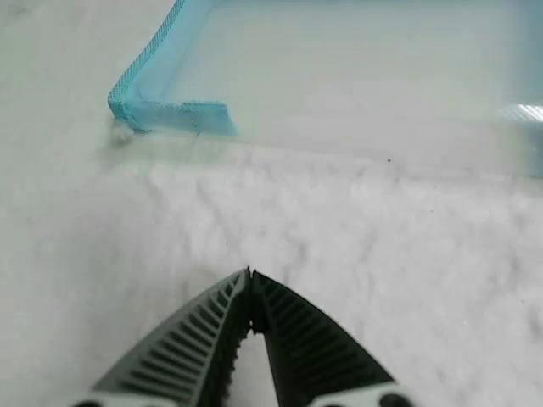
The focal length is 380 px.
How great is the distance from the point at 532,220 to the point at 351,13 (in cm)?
16.3

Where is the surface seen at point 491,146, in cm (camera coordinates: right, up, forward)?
(10.5, 2.7, 18.3)

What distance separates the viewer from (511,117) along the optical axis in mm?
187

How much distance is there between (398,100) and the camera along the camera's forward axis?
206mm

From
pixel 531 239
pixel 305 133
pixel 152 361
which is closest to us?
pixel 152 361

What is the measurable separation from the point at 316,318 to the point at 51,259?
0.16m

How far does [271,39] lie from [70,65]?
150mm

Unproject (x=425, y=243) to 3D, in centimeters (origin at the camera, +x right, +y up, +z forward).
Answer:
(6.7, -1.7, 16.7)

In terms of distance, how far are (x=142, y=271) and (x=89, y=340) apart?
0.124ft

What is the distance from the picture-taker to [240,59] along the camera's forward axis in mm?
246

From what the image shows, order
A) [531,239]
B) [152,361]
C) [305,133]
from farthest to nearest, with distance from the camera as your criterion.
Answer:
[305,133]
[531,239]
[152,361]

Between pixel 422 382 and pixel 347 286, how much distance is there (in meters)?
0.04

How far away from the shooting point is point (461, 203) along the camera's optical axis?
17.2 centimetres

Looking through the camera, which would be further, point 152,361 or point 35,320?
point 35,320

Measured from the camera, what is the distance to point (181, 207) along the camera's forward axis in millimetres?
202

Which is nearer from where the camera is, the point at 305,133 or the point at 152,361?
the point at 152,361

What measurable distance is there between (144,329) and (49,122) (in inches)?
6.47

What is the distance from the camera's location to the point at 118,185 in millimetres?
218

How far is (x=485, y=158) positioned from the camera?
180 mm

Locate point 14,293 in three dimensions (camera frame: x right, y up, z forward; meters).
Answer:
(-0.132, -0.046, 0.198)

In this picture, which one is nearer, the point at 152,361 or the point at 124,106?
the point at 152,361

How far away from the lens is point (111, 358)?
17.1cm

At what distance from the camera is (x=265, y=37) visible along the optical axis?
0.825 ft
